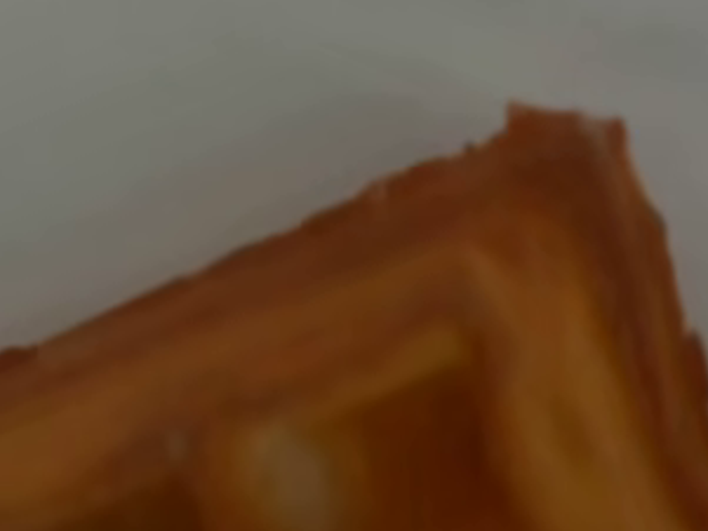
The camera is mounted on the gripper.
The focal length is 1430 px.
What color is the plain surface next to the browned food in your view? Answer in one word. Gray
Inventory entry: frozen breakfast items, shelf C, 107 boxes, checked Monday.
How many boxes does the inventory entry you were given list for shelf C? 107 boxes
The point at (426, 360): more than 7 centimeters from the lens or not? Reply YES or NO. YES.
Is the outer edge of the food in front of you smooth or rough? Its outer edge is rough and slightly jagged.
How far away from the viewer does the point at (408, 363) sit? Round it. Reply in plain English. The camera is separated from the point at (408, 363) by 10 centimeters.
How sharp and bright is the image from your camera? The image is blurry and rather dim.
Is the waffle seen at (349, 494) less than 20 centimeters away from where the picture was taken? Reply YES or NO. YES.
